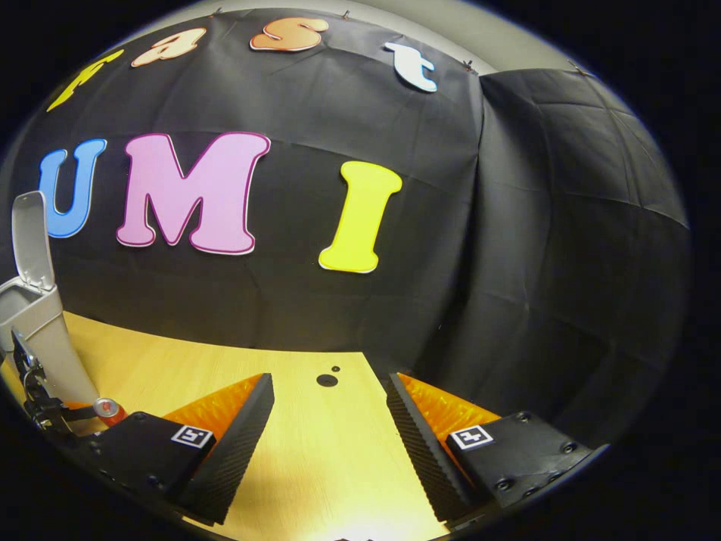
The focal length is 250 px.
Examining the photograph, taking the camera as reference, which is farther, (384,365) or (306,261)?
(384,365)

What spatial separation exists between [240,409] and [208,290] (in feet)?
1.770

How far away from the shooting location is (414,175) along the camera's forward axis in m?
0.612

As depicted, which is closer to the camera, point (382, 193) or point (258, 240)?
point (258, 240)

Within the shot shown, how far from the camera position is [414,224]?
2.182 feet

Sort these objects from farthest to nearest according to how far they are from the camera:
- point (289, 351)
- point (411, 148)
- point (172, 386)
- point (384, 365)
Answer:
point (384, 365) → point (289, 351) → point (411, 148) → point (172, 386)

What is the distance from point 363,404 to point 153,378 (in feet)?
1.746

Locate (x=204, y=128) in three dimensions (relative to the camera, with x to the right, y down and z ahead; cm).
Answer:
(-32.3, -36.4, 35.7)

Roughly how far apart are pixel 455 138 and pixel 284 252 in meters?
0.665

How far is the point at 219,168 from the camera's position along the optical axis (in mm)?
410

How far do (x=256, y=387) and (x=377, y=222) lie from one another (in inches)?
21.93

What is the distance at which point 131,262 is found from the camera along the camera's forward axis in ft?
1.303

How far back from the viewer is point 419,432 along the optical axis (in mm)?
79

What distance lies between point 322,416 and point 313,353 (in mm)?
272

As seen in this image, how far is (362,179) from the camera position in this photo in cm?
55.4

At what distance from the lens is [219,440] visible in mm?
59

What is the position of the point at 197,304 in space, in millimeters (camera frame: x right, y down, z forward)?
(-424, 101, 521)

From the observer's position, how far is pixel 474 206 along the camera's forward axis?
73.4 cm

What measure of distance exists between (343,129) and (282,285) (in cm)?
47.1

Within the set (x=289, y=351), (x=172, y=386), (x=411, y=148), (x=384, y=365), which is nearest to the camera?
(x=172, y=386)

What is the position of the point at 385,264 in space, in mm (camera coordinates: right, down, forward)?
(71, -19, 675)

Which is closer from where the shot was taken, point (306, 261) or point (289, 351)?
point (306, 261)

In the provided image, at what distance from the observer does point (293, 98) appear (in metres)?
0.416
